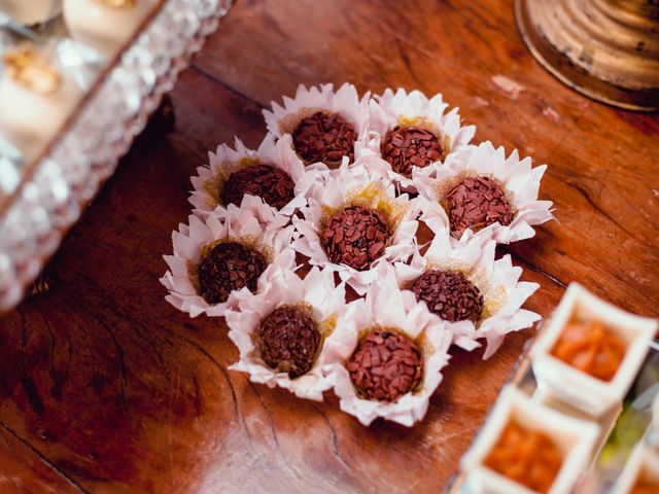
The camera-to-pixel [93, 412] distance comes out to 472 mm.
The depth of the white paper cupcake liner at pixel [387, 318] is 470 mm.
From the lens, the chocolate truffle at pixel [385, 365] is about 456 mm away.
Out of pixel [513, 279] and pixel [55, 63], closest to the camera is pixel [55, 63].
